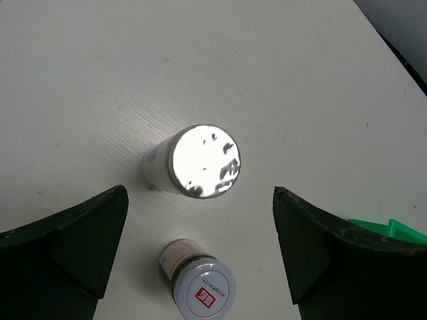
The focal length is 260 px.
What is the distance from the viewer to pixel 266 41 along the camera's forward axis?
1.327 ft

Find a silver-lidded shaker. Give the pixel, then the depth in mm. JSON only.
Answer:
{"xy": [203, 161], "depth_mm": 199}

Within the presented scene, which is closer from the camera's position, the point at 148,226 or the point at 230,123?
the point at 148,226

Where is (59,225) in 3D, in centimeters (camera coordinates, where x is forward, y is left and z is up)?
(8.8, 5.0, -2.1)

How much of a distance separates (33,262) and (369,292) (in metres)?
0.09

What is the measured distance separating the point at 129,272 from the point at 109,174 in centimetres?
12.0

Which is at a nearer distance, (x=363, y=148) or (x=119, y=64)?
(x=119, y=64)

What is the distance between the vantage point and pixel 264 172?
39.2 cm

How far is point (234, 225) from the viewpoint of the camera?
37.0 centimetres

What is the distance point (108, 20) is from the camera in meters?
0.32

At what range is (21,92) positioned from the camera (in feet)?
0.92

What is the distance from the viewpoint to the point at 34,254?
71 millimetres

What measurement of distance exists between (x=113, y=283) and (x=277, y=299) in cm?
24.0

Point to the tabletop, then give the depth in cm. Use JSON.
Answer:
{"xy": [100, 80], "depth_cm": 31.2}

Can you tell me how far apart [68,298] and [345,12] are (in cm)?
58.3

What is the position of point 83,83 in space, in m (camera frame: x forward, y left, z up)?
(0.305, 0.146, 0.093)

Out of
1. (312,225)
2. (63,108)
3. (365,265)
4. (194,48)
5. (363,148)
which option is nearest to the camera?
(365,265)

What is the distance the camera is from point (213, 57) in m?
0.37

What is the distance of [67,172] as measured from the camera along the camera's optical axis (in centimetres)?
29.5
